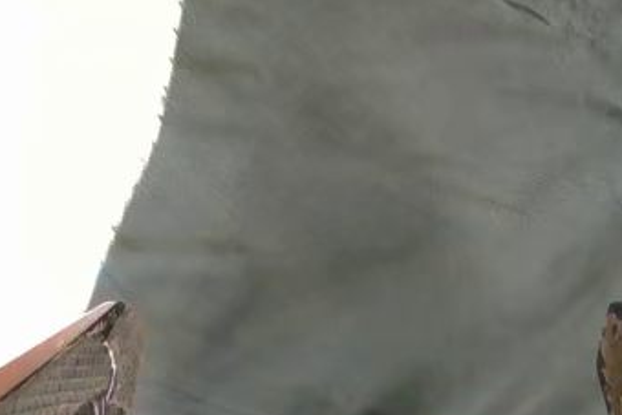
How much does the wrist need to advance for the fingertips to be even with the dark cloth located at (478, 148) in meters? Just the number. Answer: 0.187
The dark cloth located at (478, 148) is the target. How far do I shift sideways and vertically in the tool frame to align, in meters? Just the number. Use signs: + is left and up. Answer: [-0.052, -0.068]
